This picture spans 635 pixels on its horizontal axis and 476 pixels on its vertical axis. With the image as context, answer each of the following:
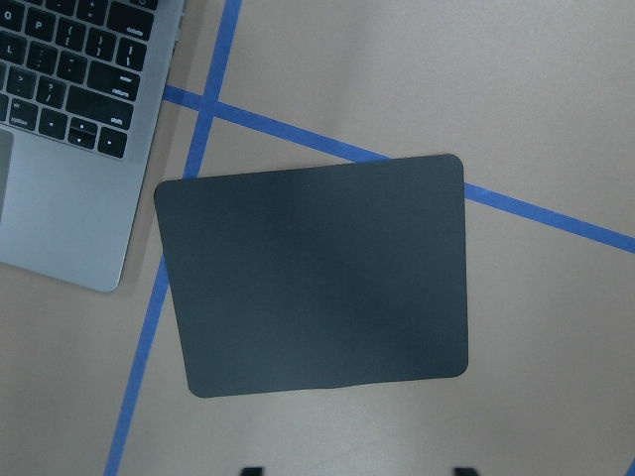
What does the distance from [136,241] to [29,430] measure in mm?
180

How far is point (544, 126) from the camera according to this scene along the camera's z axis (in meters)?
0.298

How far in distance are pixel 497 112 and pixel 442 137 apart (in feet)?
0.126

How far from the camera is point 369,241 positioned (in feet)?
1.039

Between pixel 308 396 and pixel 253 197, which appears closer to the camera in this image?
pixel 253 197

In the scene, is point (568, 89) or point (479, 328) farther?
point (479, 328)

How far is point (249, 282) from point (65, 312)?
136 mm

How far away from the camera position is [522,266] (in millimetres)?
321

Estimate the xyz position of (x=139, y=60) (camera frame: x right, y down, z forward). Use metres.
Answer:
(-0.110, -0.109, 0.283)

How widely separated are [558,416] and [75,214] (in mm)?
380

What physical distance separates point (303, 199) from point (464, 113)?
4.70 inches

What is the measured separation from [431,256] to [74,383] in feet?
0.918

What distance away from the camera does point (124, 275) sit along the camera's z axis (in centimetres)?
32.4

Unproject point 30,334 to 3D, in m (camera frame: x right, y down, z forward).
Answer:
(-0.210, 0.072, 0.334)

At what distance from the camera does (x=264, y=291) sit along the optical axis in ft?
1.068

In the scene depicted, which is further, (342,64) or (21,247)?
(21,247)

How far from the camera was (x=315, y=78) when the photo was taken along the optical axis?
29.2 centimetres

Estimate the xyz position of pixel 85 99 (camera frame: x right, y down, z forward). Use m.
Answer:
(-0.146, -0.086, 0.288)

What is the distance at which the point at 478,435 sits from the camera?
35.3 centimetres

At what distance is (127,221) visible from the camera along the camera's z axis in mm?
309

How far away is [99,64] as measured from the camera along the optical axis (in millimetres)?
283
